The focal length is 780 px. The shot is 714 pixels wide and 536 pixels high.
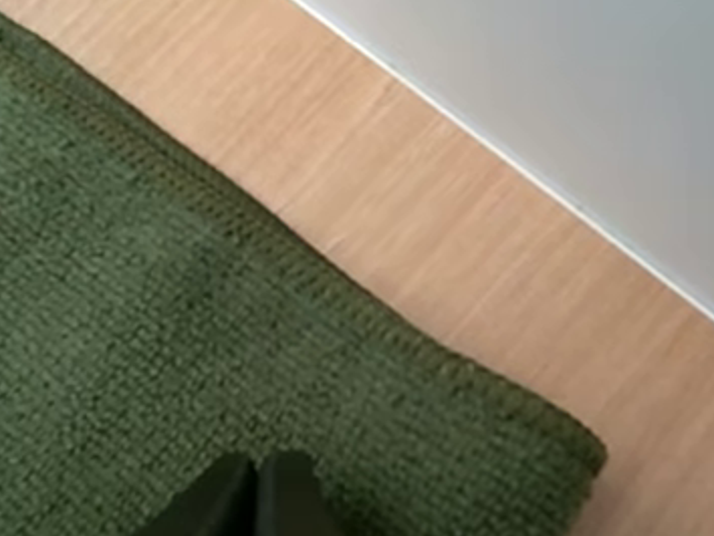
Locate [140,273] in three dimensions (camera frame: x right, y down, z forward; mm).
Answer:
(-38, 1, 138)

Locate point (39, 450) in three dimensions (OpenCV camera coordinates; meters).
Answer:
(-0.052, 0.030, 0.127)

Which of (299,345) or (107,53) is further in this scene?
(107,53)

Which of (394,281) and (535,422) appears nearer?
(535,422)

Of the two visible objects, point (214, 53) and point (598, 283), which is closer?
point (598, 283)

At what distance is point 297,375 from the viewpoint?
0.129 m

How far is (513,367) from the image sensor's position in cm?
13.7

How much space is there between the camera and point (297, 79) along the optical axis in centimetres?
16.2

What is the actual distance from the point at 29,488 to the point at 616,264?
0.354ft

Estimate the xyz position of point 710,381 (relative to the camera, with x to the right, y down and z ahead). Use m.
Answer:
(0.061, 0.020, 0.134)

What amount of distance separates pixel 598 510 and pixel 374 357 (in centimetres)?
4.5

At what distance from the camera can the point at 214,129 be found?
0.159 meters

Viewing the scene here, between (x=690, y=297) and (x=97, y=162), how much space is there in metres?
0.113

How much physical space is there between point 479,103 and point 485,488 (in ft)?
0.231

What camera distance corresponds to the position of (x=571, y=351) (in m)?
0.138

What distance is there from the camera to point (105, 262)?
0.458 ft

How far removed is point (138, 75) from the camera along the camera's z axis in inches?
6.50

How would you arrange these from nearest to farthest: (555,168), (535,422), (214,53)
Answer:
(535,422), (555,168), (214,53)

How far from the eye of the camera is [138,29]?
169 mm

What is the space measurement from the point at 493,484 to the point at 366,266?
0.154 ft

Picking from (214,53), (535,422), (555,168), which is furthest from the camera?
(214,53)

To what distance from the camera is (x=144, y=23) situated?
0.170 meters
